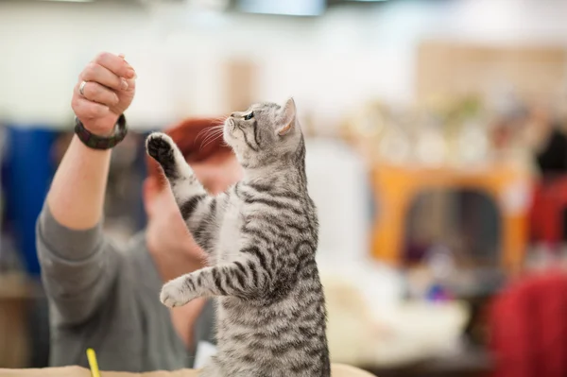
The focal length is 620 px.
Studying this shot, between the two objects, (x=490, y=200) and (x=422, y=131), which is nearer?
(x=422, y=131)

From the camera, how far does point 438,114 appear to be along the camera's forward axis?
11.9 ft

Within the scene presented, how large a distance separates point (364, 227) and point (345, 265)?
1.38 m

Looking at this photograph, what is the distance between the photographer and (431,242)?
4.50 metres

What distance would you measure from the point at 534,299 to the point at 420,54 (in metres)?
3.59

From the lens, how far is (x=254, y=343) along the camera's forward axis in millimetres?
454

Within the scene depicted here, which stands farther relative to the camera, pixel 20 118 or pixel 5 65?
pixel 20 118

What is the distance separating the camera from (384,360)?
235 centimetres

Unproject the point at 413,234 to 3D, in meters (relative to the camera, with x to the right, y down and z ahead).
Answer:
(0.97, 0.35, 4.62)

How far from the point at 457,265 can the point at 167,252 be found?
3.64 m

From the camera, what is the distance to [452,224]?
4840 mm

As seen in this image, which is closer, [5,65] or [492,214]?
[5,65]

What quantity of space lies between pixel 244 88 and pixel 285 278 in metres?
0.80

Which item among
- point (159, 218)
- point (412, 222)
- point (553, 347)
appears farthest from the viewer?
point (412, 222)

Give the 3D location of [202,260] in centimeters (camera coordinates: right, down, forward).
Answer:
(-7, 6, 51)

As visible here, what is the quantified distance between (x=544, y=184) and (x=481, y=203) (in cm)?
54

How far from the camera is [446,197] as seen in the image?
16.1 ft

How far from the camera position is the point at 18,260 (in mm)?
1841

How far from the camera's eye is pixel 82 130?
57cm

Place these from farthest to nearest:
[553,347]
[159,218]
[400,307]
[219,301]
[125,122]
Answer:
[400,307] → [553,347] → [159,218] → [125,122] → [219,301]

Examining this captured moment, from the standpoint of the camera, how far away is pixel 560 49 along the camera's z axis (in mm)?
5867

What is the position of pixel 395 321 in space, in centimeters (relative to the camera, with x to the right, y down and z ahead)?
(47, 56, 260)

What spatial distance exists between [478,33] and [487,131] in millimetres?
2266
